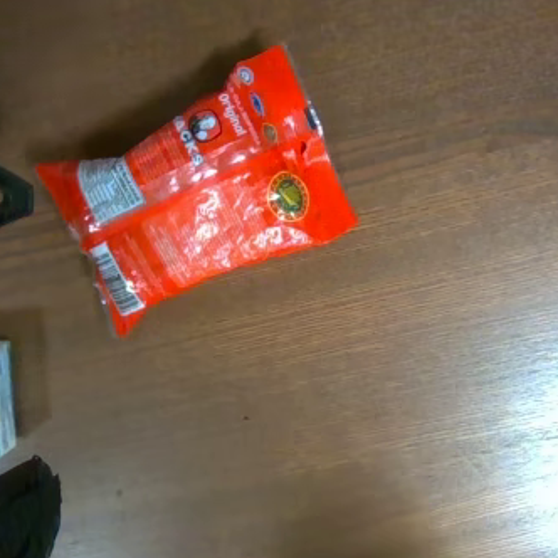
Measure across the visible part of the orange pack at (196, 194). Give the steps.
Real span: about 15.3 cm
Opposite edges: (84, 251), (322, 133)
Span in pixels = sqrt((322 - 84)^2 + (251 - 133)^2) = 266 px
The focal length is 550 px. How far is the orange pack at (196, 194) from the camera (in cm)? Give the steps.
Distance = focal length * real span / span in pixels = 550 * 15.3 / 266 = 31.6 cm
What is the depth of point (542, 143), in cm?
33.4
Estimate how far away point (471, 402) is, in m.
0.361
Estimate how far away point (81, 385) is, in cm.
36.5
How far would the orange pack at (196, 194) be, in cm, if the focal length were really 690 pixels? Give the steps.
Distance = focal length * real span / span in pixels = 690 * 15.3 / 266 = 39.7 cm
